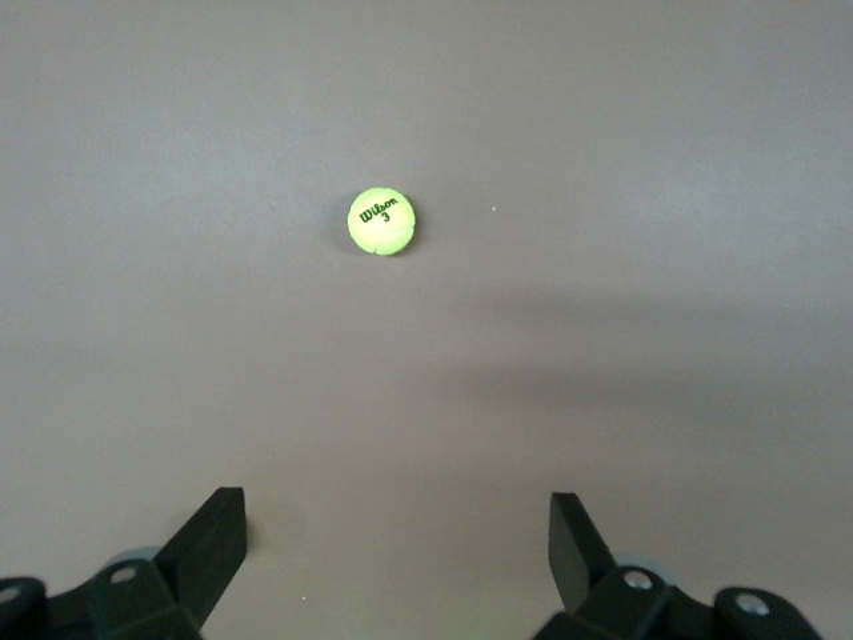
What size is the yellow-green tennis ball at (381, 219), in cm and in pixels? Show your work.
Physical size ≈ 6.7 cm
Edge pixels: (381, 188), (381, 255)
Size in pixels = 255 - 188 = 67 px
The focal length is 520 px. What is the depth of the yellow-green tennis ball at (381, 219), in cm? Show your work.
Depth = focal length · physical size / size in pixels = 520 · 6.7 / 67 = 52.0 cm
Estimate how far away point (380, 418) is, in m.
0.611
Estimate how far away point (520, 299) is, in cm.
58.9
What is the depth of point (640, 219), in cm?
57.6
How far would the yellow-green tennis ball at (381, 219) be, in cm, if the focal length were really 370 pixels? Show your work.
Depth = focal length · physical size / size in pixels = 370 · 6.7 / 67 = 37.0 cm
